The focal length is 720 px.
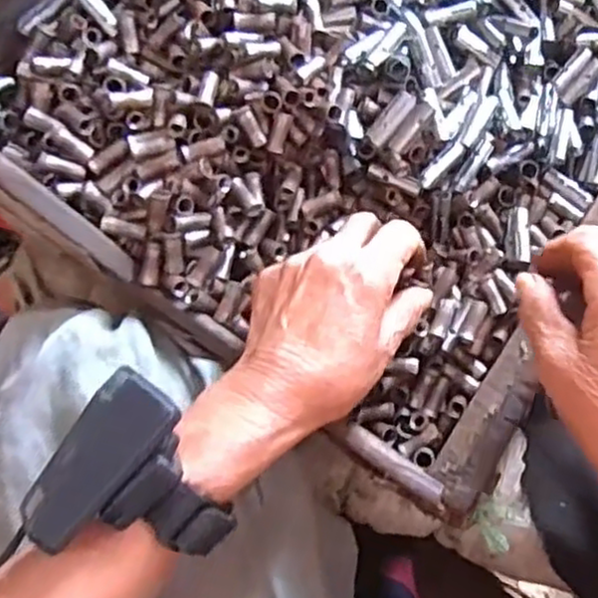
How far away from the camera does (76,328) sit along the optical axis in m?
0.44

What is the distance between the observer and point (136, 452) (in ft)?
1.05

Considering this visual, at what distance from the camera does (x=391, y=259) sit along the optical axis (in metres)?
0.38

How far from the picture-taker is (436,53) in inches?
18.14

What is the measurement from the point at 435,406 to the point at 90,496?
0.20 meters

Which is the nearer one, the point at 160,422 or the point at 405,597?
the point at 160,422

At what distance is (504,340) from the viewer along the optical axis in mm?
424

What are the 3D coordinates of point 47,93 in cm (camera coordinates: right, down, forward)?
(-14.7, -12.6, 45.9)

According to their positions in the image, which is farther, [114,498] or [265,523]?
[265,523]

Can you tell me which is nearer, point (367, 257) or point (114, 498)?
point (114, 498)

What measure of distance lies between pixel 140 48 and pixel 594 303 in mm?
321

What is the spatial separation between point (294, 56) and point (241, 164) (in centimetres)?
7.6

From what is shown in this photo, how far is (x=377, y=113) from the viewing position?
0.45 m

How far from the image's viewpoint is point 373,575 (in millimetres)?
750

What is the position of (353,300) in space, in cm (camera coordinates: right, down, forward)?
(2.9, 0.0, 36.7)

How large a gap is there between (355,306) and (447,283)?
3.68 inches

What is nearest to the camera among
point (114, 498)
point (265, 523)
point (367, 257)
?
point (114, 498)

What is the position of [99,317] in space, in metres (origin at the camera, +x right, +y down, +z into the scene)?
(-0.111, 0.009, 0.452)

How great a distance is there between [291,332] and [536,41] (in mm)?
270

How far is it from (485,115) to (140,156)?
214 millimetres

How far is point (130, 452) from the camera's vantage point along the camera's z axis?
32.1cm

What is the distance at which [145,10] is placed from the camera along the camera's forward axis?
46.3 cm

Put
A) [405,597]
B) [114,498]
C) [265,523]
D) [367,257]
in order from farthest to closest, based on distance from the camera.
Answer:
[405,597], [265,523], [367,257], [114,498]
